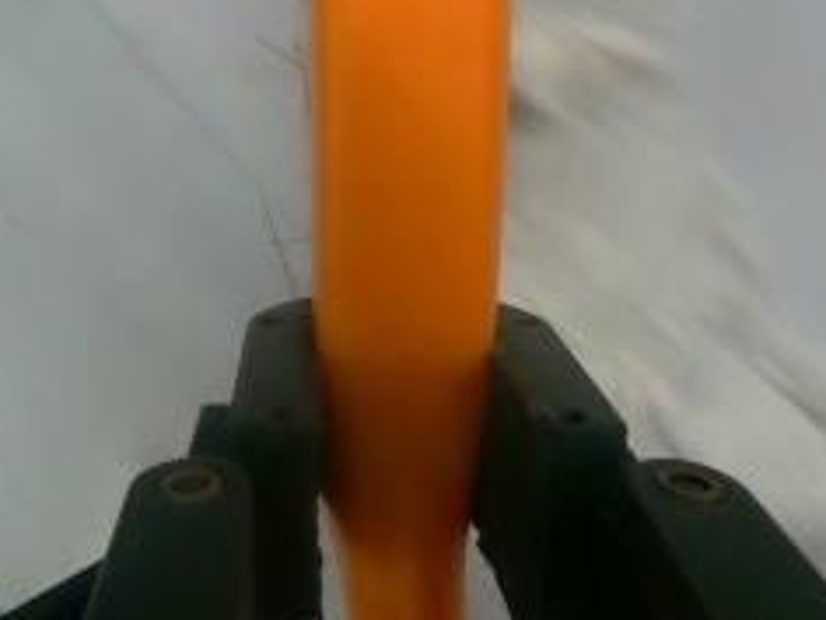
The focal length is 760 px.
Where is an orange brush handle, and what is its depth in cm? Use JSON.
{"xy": [407, 218], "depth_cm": 8.6}
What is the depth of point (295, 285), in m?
0.166
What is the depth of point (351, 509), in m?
0.094
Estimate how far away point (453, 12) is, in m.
0.081
